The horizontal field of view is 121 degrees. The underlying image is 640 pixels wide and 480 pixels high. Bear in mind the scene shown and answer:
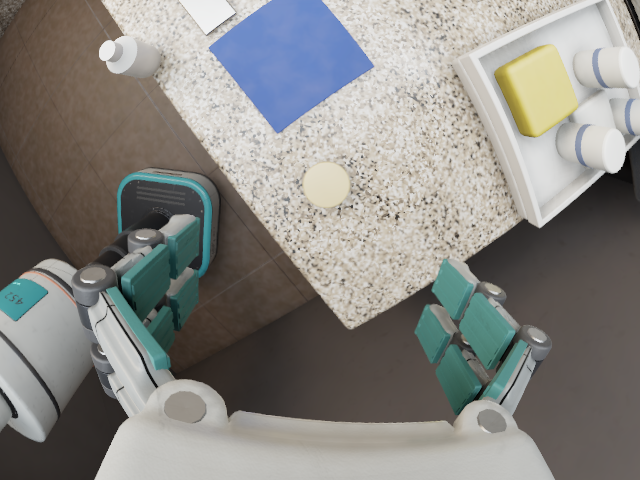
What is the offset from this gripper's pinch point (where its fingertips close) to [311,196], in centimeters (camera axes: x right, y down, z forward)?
(-1.2, -8.7, 30.8)

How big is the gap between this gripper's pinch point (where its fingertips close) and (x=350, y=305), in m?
0.415

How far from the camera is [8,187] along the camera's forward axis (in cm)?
111.8

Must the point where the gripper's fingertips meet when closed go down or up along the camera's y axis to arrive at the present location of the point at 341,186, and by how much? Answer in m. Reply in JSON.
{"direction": "up", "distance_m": 0.102}

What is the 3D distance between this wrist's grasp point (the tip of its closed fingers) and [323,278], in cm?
37.8

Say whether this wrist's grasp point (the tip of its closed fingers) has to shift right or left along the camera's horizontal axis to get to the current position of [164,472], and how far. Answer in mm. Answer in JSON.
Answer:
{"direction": "left", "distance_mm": 21}

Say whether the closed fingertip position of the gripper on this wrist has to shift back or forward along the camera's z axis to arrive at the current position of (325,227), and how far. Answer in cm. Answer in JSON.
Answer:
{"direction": "forward", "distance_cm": 34.1}

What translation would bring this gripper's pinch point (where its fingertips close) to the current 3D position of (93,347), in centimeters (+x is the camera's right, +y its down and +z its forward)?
(-7.5, 1.5, -7.0)

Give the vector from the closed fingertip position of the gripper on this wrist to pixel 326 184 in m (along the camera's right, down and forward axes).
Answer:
(0.011, -0.104, 0.301)

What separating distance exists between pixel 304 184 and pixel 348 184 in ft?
0.218

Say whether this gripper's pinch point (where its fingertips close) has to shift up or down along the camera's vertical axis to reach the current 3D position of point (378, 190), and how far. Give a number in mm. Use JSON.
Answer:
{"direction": "up", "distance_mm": 99}

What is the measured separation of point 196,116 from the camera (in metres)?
0.413

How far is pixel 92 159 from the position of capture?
1215 millimetres

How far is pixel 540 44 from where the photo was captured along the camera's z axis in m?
0.339

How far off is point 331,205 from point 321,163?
67 millimetres

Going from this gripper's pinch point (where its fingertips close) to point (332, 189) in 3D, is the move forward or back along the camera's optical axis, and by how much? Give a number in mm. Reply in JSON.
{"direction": "forward", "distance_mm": 305}

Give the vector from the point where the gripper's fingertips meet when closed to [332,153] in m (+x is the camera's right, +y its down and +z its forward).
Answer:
(0.020, -0.152, 0.297)

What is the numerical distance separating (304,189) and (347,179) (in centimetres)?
6.7

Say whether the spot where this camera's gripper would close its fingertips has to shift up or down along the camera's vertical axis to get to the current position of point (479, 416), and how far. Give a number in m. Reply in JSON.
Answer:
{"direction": "down", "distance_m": 0.017}

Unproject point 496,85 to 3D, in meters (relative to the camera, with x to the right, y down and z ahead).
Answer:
(0.275, -0.240, 0.372)
